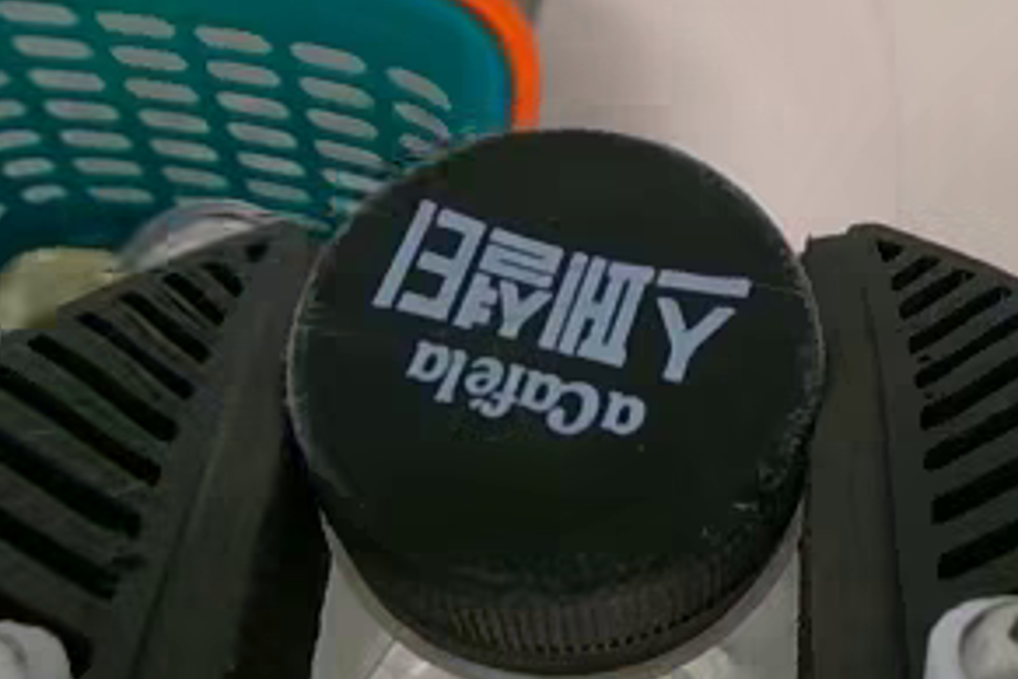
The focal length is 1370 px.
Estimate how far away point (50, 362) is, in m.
0.099
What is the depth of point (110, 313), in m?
0.106
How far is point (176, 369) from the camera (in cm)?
10.1
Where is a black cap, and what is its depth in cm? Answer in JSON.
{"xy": [557, 369], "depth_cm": 9.9}
